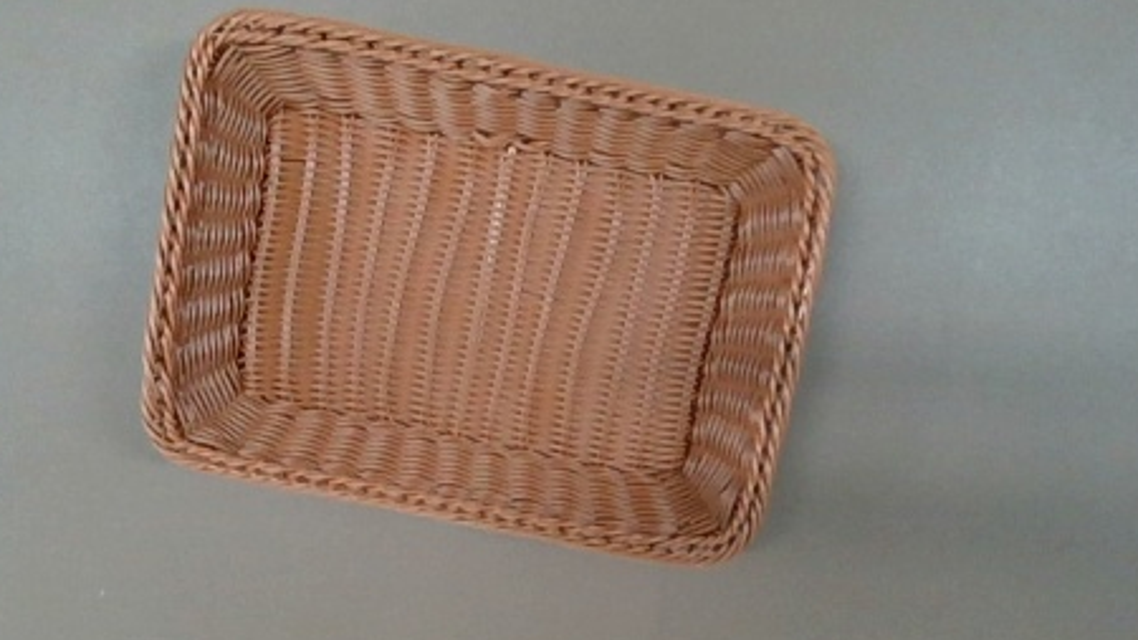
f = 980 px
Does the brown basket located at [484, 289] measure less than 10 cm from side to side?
no
